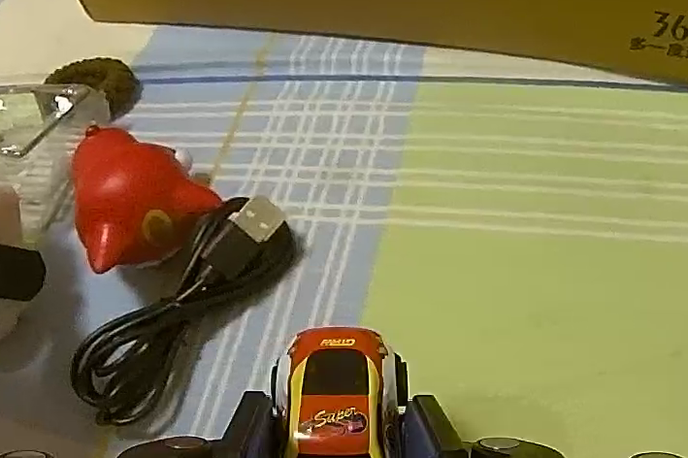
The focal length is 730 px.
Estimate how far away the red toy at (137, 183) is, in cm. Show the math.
True size ≈ 4.4 cm
Opposite edges: (82, 240), (170, 150)
Size in the image = √((170 − 82)² + (240 − 150)²) = 126 px
Distance from the camera = focal length × true size ÷ size in the image = 730 × 4.4 ÷ 126 = 25.5 cm
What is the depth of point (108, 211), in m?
0.24
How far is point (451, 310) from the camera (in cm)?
23.0
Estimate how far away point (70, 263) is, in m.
0.28
